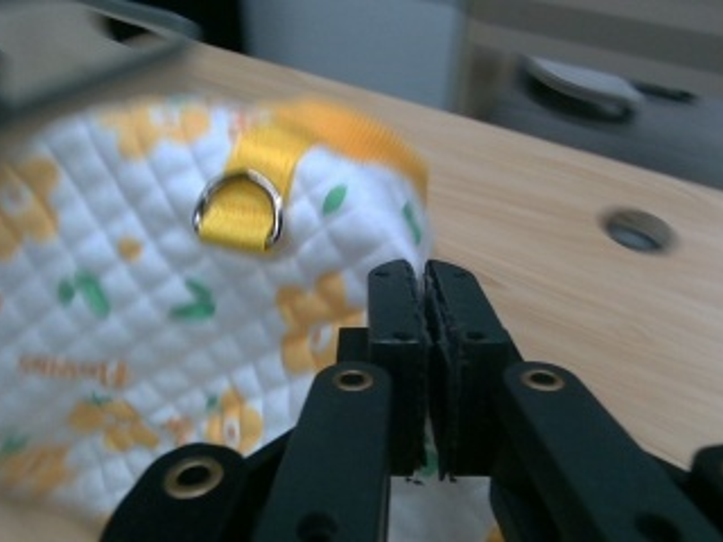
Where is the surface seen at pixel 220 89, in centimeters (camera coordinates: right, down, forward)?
(-13.6, -17.6, 47.7)

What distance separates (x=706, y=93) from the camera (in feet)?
3.468

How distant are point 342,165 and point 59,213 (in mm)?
69

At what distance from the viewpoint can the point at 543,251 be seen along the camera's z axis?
0.314 m

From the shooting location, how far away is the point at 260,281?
4.35 inches

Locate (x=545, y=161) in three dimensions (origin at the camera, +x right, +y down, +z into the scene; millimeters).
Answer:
(149, -89, 392)

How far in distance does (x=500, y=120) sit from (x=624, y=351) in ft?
4.718

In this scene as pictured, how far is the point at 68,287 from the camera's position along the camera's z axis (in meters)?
0.122

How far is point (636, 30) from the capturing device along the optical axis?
1.058 meters

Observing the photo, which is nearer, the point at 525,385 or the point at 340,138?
the point at 525,385

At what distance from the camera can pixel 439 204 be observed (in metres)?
0.349

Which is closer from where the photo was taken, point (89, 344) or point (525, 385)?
point (525, 385)

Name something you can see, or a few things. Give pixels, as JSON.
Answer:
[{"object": "metal ring", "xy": [240, 208]}]

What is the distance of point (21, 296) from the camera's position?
0.126 m

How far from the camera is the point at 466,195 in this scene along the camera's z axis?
14.05 inches

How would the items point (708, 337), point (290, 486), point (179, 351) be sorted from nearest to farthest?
point (290, 486)
point (179, 351)
point (708, 337)

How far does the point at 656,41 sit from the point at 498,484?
1.277 meters

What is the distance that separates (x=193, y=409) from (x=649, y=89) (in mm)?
2043
